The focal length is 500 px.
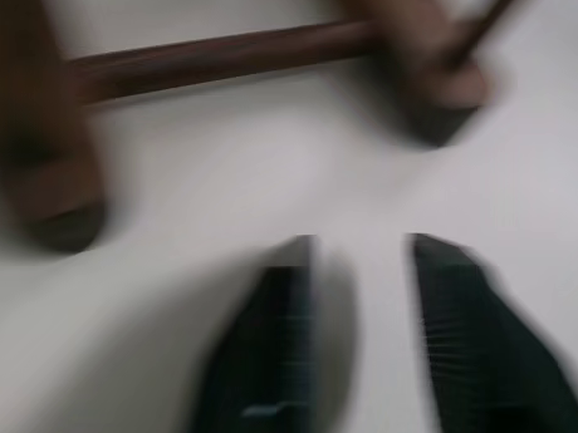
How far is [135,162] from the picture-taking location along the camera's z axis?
4.66 inches

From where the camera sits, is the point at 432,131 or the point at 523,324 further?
the point at 432,131

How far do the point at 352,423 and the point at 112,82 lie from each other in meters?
0.090

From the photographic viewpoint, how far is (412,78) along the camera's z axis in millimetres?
127

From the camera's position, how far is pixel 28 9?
110mm

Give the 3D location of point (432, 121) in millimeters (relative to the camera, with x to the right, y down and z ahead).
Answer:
(39, -26, 130)

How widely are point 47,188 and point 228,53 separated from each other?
5.2 cm

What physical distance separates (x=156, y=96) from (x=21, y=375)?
0.231 ft

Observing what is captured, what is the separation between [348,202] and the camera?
0.127m

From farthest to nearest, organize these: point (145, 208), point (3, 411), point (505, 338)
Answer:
point (145, 208), point (3, 411), point (505, 338)

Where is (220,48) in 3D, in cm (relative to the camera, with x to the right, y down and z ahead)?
(-1.6, -4.0, 11.8)

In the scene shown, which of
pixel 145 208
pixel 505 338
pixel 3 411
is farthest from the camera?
pixel 145 208

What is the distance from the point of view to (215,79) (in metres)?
0.122

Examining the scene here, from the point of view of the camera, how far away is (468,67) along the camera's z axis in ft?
0.422

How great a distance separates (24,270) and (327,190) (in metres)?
0.071

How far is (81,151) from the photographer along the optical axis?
0.333ft

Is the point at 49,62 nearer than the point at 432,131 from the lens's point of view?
Yes

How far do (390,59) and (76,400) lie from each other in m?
0.111

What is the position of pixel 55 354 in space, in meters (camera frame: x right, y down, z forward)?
(-0.045, 0.027, 0.098)

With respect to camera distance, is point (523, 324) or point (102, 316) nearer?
point (523, 324)

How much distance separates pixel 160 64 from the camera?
0.114m

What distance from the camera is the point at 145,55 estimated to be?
0.372ft

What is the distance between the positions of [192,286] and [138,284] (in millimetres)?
11
